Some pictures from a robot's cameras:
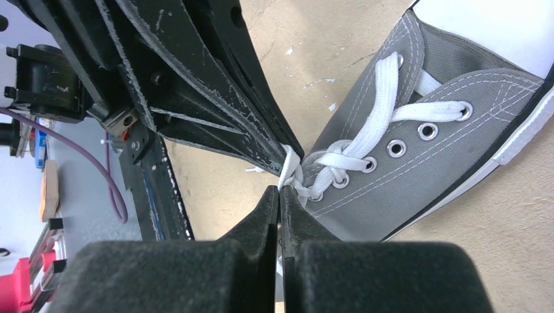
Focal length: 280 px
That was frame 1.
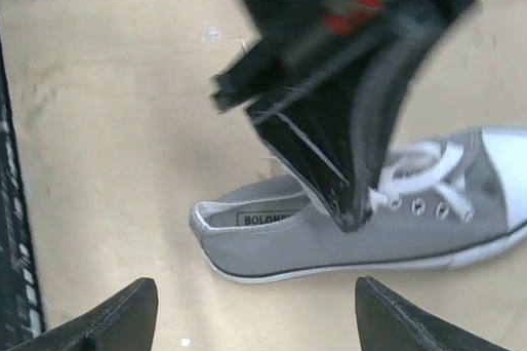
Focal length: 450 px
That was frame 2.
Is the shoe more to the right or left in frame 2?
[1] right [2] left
1
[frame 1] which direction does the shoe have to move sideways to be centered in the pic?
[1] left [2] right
1
